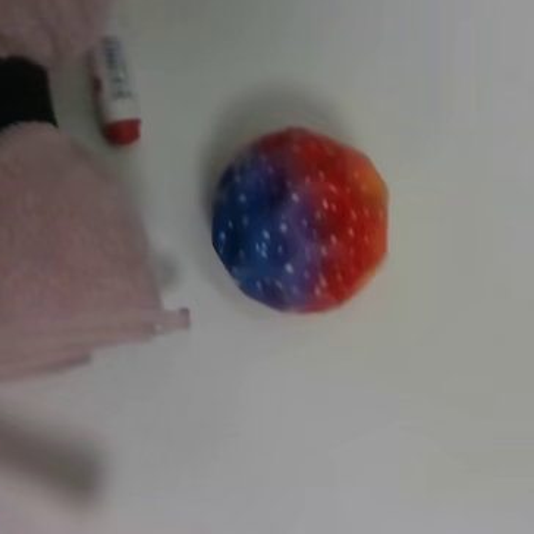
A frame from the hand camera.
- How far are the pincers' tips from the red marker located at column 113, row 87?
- Looks like 9.4 inches.
